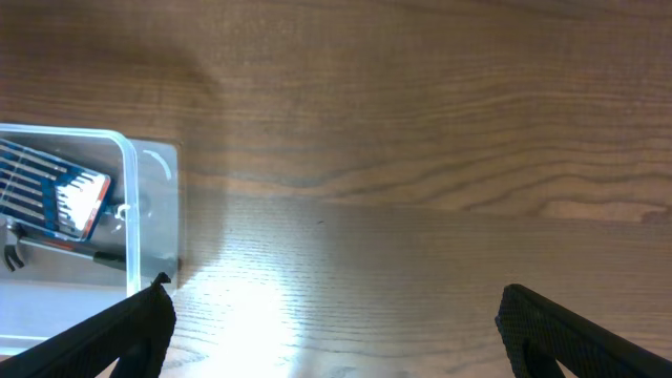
How far does the TCP still need to travel forward to reach the level of the container near (64, 288) (inches)? Just the number. 8.6
Tell me the sideways offset of the container near (64, 288) relative to the end effector. In inches, please. left by 11.8
